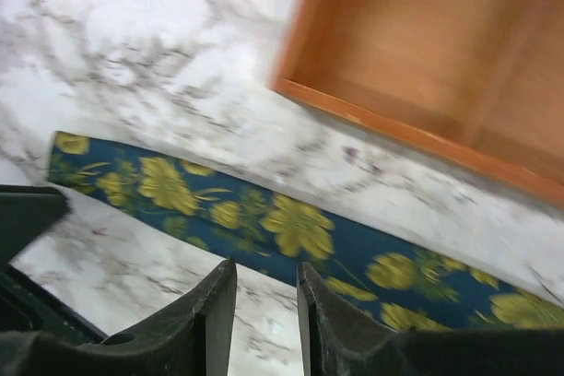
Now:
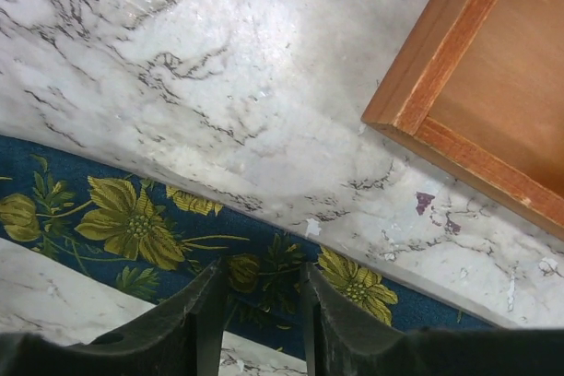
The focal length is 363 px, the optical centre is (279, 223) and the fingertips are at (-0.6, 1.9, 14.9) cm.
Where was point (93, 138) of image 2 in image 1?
[153, 140]
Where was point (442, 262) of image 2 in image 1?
[374, 199]
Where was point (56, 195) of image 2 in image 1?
[128, 170]
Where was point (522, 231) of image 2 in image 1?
[430, 168]
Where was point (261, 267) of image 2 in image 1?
[241, 210]
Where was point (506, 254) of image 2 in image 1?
[422, 188]
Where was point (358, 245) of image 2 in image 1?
[311, 192]
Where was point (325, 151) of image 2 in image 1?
[280, 129]
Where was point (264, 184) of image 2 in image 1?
[247, 156]
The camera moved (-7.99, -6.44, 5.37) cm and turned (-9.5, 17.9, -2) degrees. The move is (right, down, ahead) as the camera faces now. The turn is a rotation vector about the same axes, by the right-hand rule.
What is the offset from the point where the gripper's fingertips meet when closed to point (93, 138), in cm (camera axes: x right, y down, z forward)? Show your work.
Same point in image 1: (153, 140)
Lens distortion: small
Corrected for the turn = (153, 140) rotated by (9.5, -17.9, 2) degrees = (-4, 42)
Shift in x = -4 − 93 = -97 px
Pixels from centre = -4 − 279 = -283 px
Depth = (focal length × move right − pixels from centre × move ahead) / shift = (363 × (-7.99) − (-283) × 5.37) / (-97) = (-2900.37 − (-1519.71)) / (-97) = -1380.66 / (-97) = 14.2 cm
Right of the camera = (x − centre x) × depth / focal length = (93 − 279) × 14.2 / 363 = -7.3 cm
Down from the camera = (y − centre y) × depth / focal length = (138 − 223) × 14.2 / 363 = -3.3 cm
Offset = (right, down, depth) − fingertips = (-7.3, -3.3, 14.2) − (-0.6, 1.9, 14.9) = (-6.7, -5.2, -0.7) cm
Is that point where the fingertips would close? no
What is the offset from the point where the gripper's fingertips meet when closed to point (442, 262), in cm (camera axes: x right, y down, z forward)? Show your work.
Same point in image 1: (374, 199)
Lens distortion: small
Corrected for the turn = (374, 199) rotated by (9.5, -17.9, 2) degrees = (261, 140)
Shift in x = 261 − 442 = -181 px
Pixels from centre = 261 − 279 = -18 px
Depth = (focal length × move right − pixels from centre × move ahead) / shift = (363 × (-7.99) − (-18) × 5.37) / (-181) = (-2900.37 − (-96.66)) / (-181) = -2803.71 / (-181) = 15.5 cm
Right of the camera = (x − centre x) × depth / focal length = (442 − 279) × 15.5 / 363 = 7.0 cm
Down from the camera = (y − centre y) × depth / focal length = (262 − 223) × 15.5 / 363 = 1.7 cm
Offset = (right, down, depth) − fingertips = (7.0, 1.7, 15.5) − (-0.6, 1.9, 14.9) = (7.6, -0.2, 0.6) cm
Is that point where the fingertips would close? no
